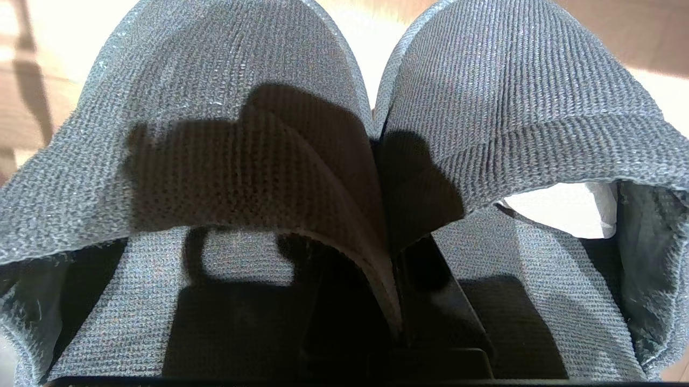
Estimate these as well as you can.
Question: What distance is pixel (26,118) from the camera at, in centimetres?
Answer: 44.6

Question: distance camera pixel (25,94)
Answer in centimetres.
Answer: 43.7

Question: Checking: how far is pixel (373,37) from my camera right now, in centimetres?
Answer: 41.8

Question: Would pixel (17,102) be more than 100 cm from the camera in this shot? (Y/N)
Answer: N

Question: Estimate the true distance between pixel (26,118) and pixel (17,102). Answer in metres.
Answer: 0.020

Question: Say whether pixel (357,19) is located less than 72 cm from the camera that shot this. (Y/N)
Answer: Y

